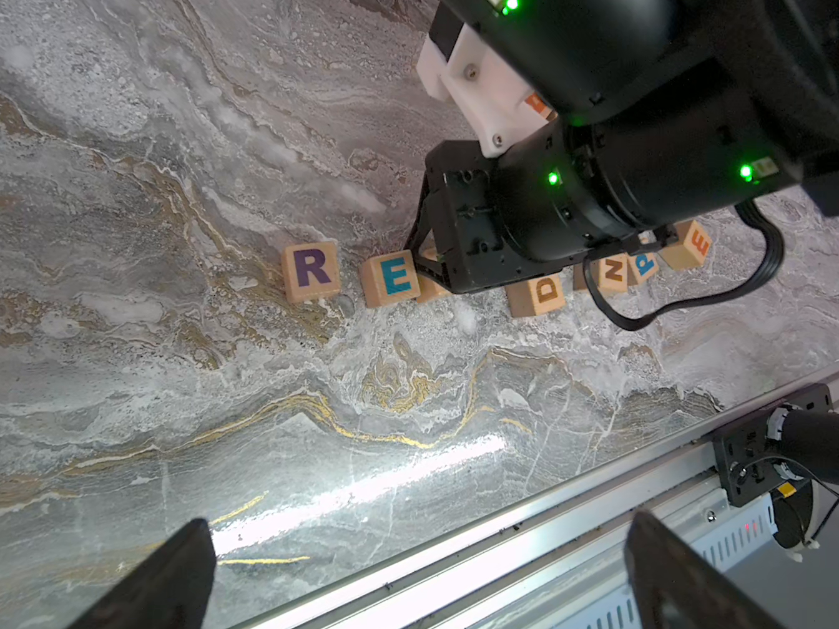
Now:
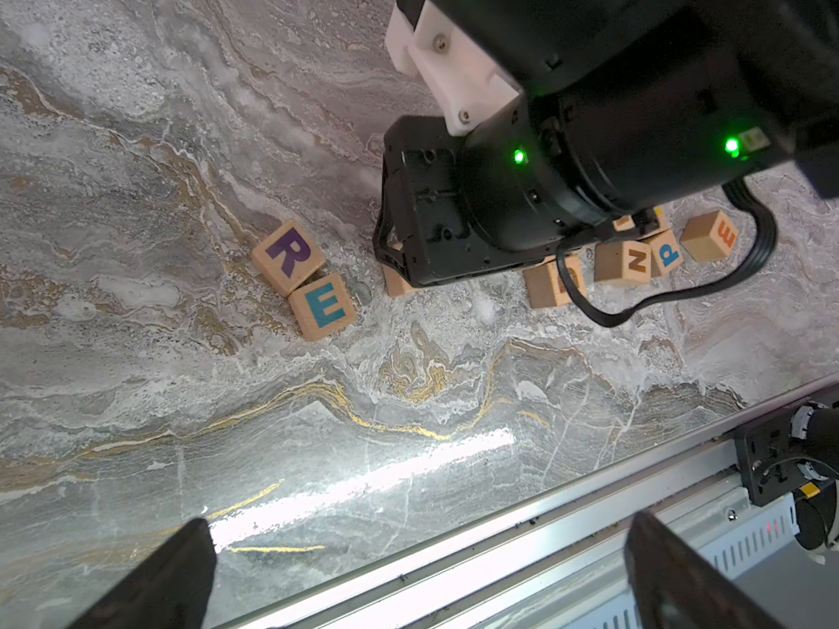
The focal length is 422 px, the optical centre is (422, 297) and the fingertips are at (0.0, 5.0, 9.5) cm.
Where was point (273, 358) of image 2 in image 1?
[256, 371]
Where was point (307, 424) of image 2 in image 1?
[291, 436]
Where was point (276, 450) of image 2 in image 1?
[260, 462]
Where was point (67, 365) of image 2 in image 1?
[50, 382]
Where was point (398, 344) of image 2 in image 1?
[381, 355]
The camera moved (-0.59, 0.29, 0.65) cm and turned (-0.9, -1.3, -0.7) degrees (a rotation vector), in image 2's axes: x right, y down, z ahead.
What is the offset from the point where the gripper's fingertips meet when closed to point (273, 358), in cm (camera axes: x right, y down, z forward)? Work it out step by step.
Match in image 1: (256, 371)
Lens distortion: small
With the camera's turn undone = (256, 371) rotated by (0.9, 1.3, 0.7) degrees = (267, 362)
Parallax in x = 267 - 273 = -6 px, too small to triangulate
Depth ~ 25.4 cm
Right of the camera ~ -9.0 cm
Down from the camera ~ 3.5 cm
From the fingertips = (right, down, depth) - fingertips = (-9.0, 3.5, 25.4) - (0.0, 5.0, 9.5) = (-9.0, -1.5, 15.9) cm
Would closing now pinch that exact spot? no
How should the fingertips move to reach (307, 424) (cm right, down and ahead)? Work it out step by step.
Match in image 1: (291, 436)
Lens distortion: small
With the camera's turn undone = (291, 436) rotated by (0.9, 1.3, 0.7) degrees = (300, 426)
Parallax in x = 300 - 307 = -7 px, too small to triangulate
Depth ~ 25.8 cm
Right of the camera ~ -7.0 cm
Down from the camera ~ 7.3 cm
From the fingertips = (right, down, depth) - fingertips = (-7.0, 7.3, 25.8) - (0.0, 5.0, 9.5) = (-7.0, 2.3, 16.3) cm
Would closing now pinch that exact spot? no
